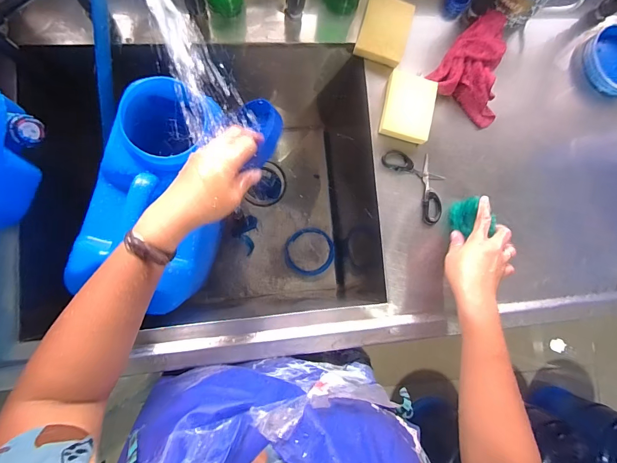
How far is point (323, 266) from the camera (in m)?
0.883
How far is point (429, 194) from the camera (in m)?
0.568
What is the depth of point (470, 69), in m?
0.555
